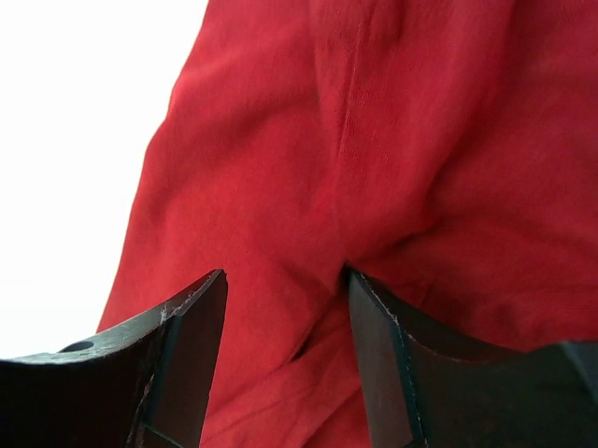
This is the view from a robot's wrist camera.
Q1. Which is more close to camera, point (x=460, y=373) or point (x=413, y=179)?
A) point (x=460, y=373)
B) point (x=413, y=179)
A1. A)

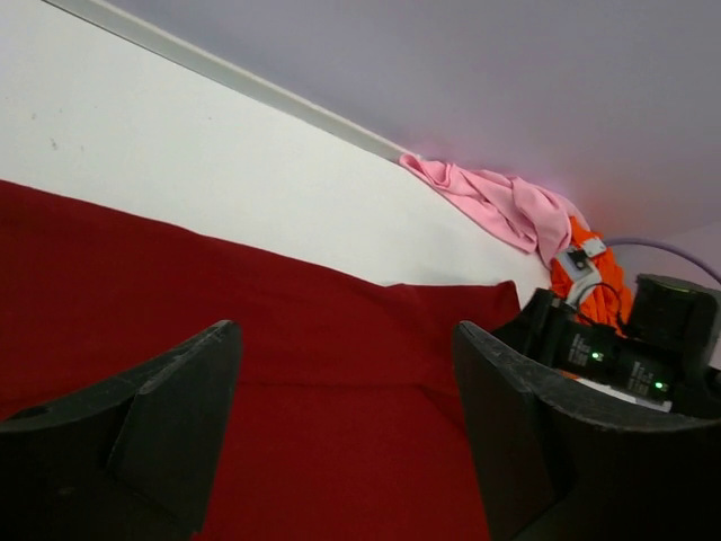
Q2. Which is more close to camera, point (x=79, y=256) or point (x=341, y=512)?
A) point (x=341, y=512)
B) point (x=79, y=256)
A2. B)

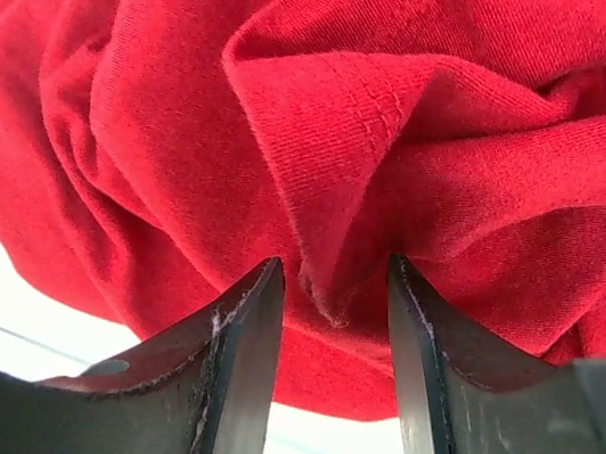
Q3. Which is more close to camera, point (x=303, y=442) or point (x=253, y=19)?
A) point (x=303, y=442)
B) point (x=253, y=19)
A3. B)

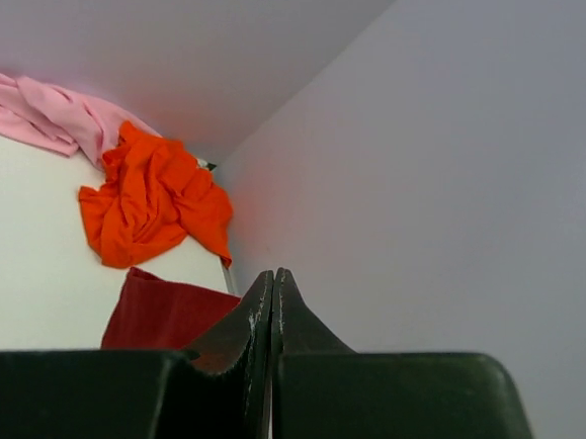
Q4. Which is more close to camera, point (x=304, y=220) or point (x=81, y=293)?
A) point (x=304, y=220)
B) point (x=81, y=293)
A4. B)

